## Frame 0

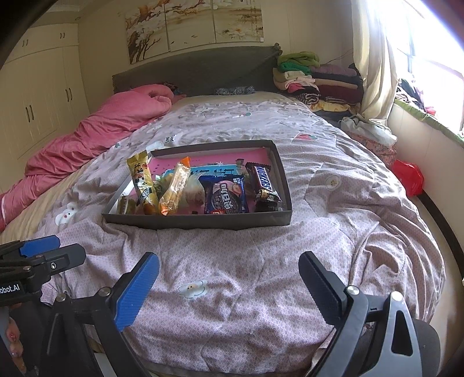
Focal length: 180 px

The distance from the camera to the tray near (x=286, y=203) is twenty-five centimetres.
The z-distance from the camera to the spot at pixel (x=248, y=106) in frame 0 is eighty-six centimetres.
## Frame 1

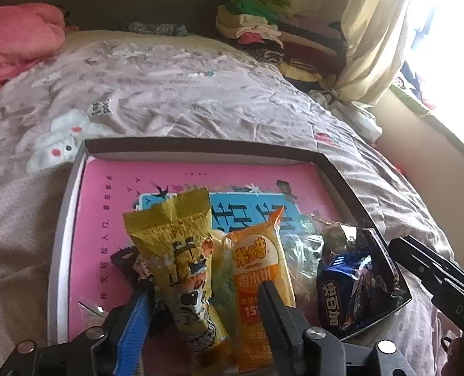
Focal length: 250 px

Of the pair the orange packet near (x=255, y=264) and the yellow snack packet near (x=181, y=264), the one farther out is the orange packet.
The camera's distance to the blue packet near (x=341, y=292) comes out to sixteen centimetres.
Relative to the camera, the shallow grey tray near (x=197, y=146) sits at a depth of twenty-seven centimetres.
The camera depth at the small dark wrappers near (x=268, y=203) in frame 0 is twenty-two centimetres.
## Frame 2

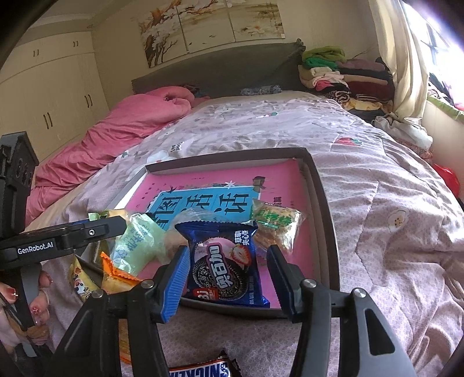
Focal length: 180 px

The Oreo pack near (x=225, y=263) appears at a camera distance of twelve centimetres.
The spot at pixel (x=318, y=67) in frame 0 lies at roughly one hundred twenty-three centimetres from the camera.
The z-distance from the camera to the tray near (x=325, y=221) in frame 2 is fifteen centimetres.
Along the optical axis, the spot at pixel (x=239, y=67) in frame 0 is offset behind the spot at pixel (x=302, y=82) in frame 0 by twenty-nine centimetres.
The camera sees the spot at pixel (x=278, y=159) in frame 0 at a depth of thirty-two centimetres.
